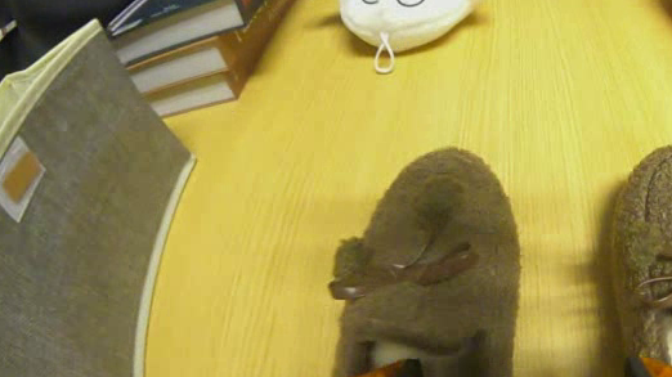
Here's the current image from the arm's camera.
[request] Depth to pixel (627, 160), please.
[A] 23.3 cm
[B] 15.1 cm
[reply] A
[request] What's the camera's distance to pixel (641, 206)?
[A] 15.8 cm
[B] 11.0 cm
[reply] A
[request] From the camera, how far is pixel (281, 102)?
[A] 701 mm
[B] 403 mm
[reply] B
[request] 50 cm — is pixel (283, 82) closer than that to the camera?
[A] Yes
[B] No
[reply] A
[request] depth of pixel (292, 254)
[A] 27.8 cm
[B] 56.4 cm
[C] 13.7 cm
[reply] A
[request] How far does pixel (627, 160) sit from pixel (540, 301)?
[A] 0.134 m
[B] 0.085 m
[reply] A
